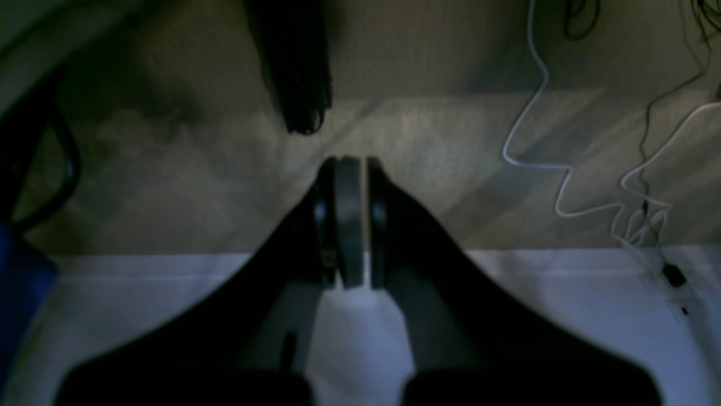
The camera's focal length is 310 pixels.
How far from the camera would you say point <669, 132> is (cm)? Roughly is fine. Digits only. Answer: 71
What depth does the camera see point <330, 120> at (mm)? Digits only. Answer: 672
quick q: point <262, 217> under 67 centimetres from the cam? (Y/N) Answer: N.
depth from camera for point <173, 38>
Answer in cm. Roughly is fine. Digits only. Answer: 55
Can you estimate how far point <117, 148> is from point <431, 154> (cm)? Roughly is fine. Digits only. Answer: 74
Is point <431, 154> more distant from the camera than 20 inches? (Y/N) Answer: Y.
